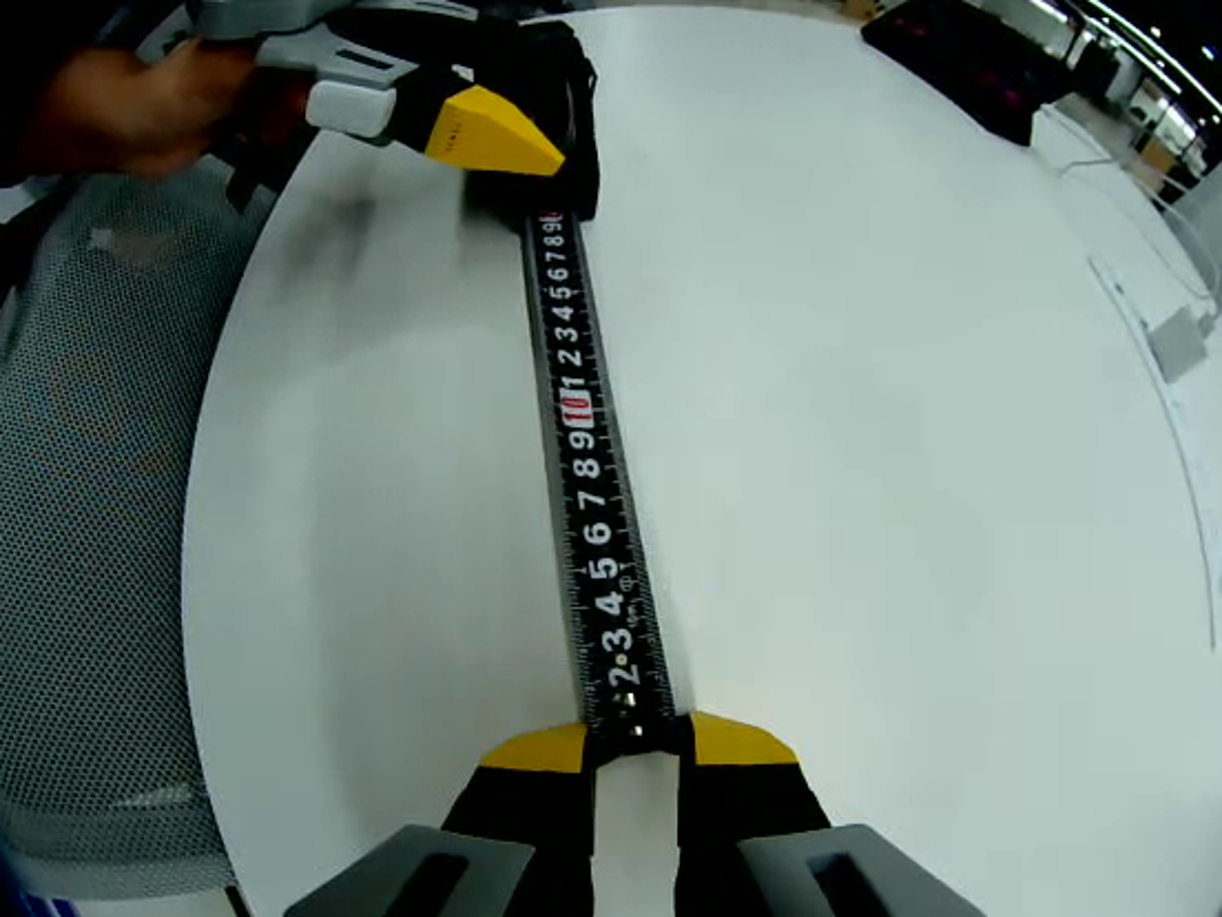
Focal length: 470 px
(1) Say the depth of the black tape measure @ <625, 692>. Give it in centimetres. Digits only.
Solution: 10.9
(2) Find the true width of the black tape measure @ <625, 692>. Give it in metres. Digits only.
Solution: 0.021
